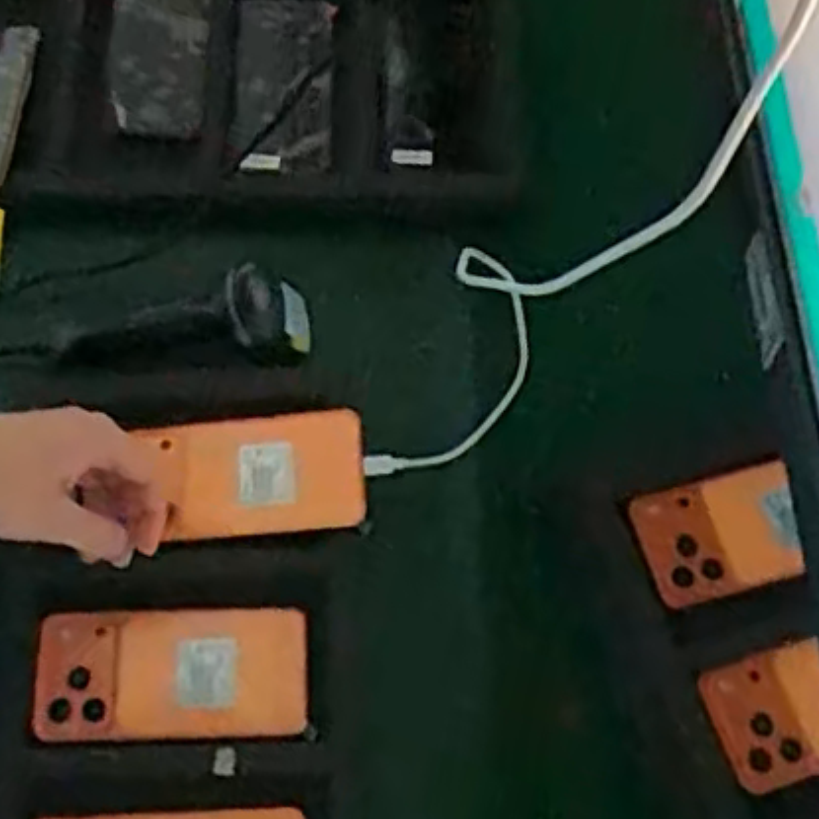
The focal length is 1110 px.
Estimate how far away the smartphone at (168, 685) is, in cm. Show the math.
Edge pixels: (34, 678), (307, 673)
True span parallel to the image plane ≈ 16.8 cm
Span in the image = √((307 − 34)² + (678 − 673)²) = 273 px
Depth = focal length × true span ÷ span in the image = 1110 × 16.8 ÷ 273 = 68.3 cm
